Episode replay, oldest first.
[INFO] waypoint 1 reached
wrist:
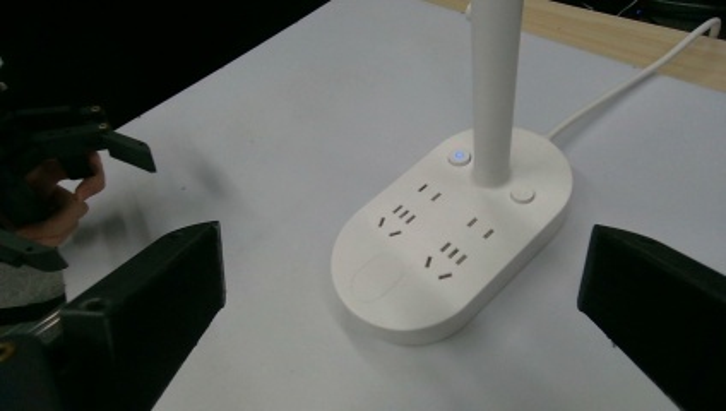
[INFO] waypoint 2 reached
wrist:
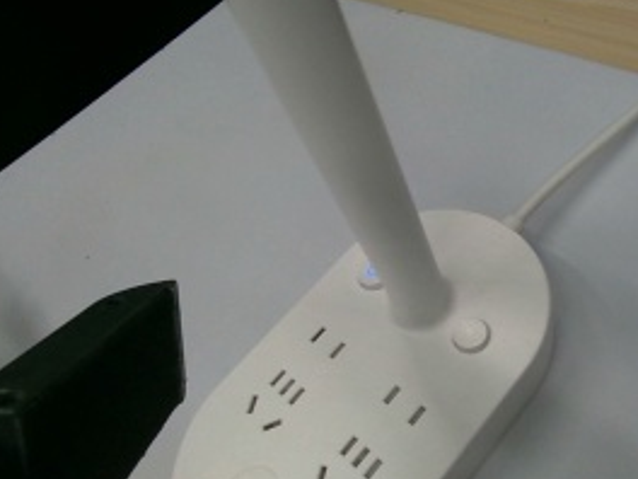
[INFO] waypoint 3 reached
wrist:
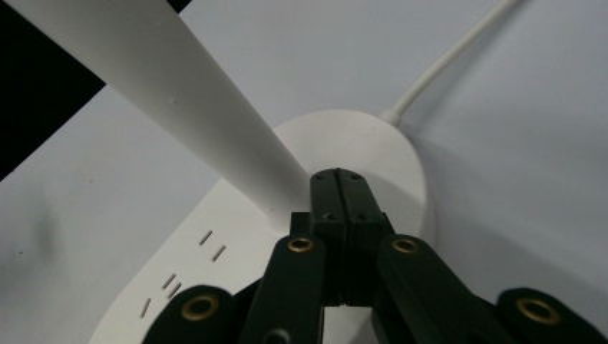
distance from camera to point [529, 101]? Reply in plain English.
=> Close to 137 millimetres.
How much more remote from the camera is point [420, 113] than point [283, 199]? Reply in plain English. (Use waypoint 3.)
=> Roughly 58 millimetres.
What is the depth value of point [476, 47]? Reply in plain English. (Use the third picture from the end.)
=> Looks like 173 millimetres.
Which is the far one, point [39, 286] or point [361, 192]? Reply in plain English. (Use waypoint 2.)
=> The farther one is point [39, 286].
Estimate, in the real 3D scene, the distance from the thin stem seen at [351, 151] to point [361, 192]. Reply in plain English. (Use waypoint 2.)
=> I'd say 15 millimetres.
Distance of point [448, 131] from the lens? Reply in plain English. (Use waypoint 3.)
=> The depth is 148 millimetres.
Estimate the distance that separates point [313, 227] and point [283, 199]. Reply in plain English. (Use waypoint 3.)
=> About 31 millimetres, straight-line.
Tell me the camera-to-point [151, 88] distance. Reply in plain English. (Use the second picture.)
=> I'd say 475 millimetres.
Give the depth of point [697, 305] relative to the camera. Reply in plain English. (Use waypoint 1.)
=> That's 64 millimetres.
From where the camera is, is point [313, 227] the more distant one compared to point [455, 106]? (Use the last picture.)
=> no
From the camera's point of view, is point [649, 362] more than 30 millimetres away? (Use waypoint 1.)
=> yes
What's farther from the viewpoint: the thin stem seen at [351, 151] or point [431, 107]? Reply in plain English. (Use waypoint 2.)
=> The more distant is point [431, 107].
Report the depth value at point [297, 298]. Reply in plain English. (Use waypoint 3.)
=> Looks like 53 millimetres.
